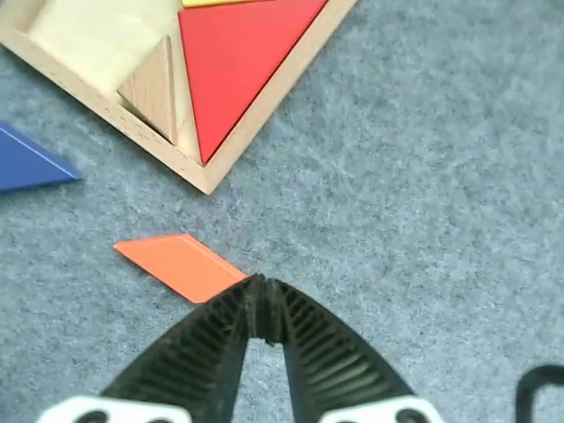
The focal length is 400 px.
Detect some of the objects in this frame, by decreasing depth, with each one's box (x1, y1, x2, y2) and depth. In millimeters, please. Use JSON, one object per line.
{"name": "orange parallelogram block", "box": [115, 234, 247, 303], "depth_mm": 192}
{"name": "wooden puzzle tray", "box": [0, 0, 357, 194], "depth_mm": 186}
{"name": "natural wood triangle block", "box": [117, 36, 177, 145], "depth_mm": 183}
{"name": "blue triangle block", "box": [0, 122, 82, 193], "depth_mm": 182}
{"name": "red triangle block", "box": [179, 0, 327, 163], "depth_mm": 179}

